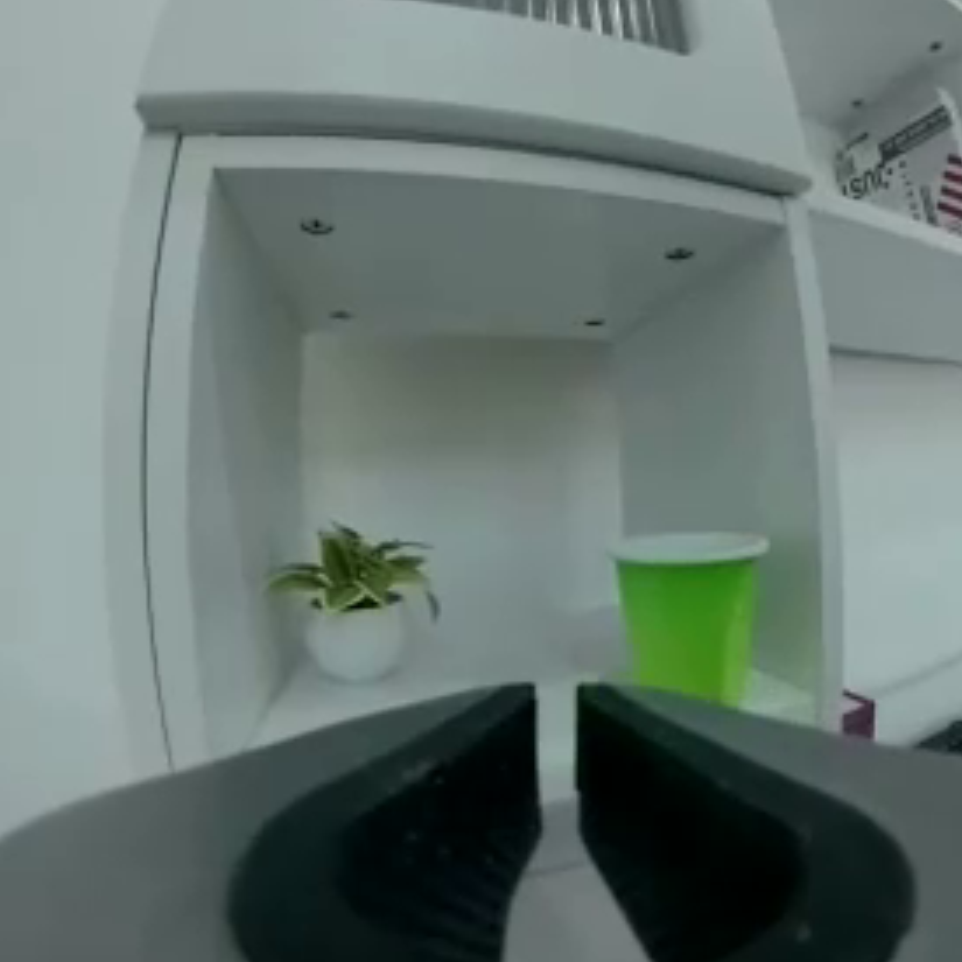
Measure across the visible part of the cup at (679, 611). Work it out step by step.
Real size ~ 5.8 cm
Endpoints: (620, 604), (755, 622)
Apparent size = sqrt((755 - 620)**2 + (622 - 604)**2) = 136 px
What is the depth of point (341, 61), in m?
0.167
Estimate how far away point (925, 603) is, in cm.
59.3
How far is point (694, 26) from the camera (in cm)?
22.2
